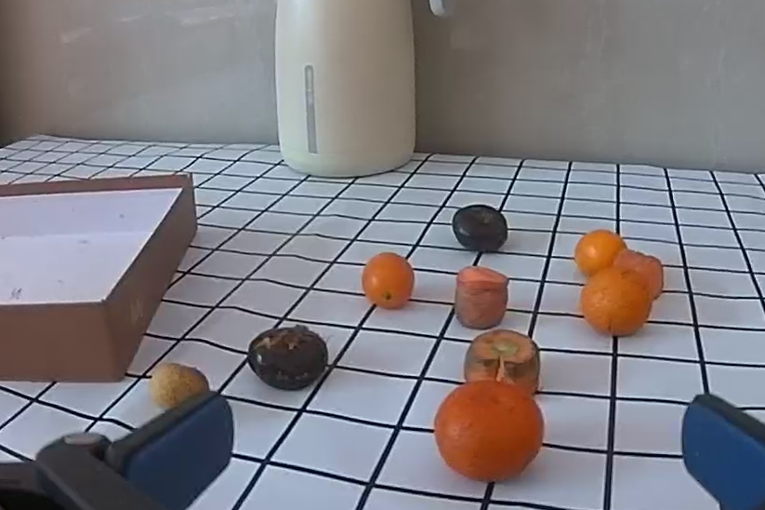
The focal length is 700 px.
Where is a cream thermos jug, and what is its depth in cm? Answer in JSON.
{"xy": [343, 47], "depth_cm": 58.7}
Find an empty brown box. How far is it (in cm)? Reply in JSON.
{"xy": [14, 272], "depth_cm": 42.8}
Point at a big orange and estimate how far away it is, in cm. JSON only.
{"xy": [487, 428], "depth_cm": 25.5}
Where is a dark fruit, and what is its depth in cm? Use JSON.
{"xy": [288, 355], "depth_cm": 32.3}
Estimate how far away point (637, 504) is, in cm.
25.3
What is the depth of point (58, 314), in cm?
30.3
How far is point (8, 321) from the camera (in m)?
0.301
